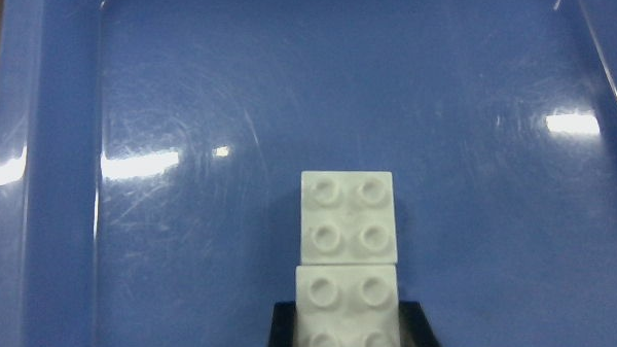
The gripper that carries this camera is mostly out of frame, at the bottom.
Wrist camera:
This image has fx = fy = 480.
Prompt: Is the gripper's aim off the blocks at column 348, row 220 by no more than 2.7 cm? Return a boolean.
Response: False

